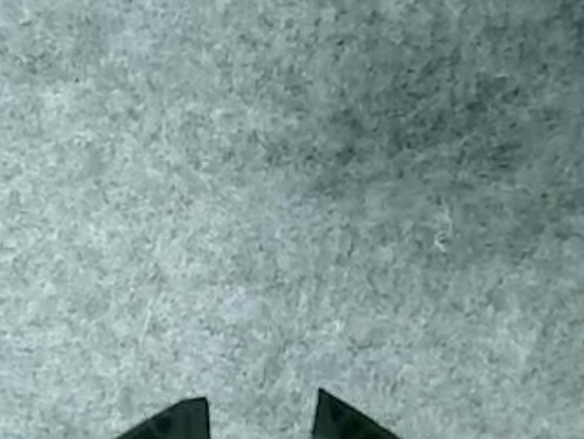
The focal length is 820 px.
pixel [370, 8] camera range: 168 mm
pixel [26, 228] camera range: 178 mm
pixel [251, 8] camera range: 168 mm
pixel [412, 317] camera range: 182 mm
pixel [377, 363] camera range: 185 mm
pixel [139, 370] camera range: 185 mm
